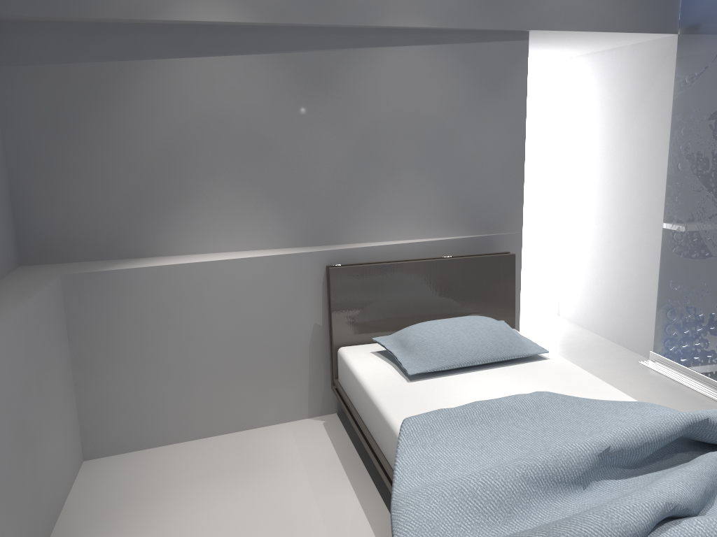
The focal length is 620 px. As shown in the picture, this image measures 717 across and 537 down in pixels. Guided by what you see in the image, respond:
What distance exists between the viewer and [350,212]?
3298 mm

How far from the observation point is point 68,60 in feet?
9.25

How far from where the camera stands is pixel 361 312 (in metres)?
3.18

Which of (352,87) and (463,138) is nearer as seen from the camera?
(352,87)

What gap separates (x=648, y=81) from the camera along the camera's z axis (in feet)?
12.6

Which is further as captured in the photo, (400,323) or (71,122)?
(400,323)

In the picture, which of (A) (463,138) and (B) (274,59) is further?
(A) (463,138)

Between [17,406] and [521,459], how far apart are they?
166 centimetres

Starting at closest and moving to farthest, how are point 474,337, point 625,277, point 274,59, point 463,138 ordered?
point 474,337 < point 274,59 < point 463,138 < point 625,277

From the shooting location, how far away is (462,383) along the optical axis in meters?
2.64

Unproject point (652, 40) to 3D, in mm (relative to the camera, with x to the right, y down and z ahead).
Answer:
(1796, -1394, 3797)

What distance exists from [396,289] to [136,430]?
145cm

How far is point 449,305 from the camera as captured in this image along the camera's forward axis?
130 inches

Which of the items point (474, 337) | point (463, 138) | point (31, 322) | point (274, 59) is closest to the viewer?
point (31, 322)

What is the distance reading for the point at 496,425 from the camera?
2.16 m

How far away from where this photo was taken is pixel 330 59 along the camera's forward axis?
3.12 m

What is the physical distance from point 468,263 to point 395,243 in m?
0.40

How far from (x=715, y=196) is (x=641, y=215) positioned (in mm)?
626

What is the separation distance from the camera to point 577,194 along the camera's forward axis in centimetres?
466

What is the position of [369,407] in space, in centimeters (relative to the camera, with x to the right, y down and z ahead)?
(5, 58, 259)

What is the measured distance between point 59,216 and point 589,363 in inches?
126

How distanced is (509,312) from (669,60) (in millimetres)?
1812

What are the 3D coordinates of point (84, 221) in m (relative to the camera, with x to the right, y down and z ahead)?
(-1.31, -0.23, 2.97)
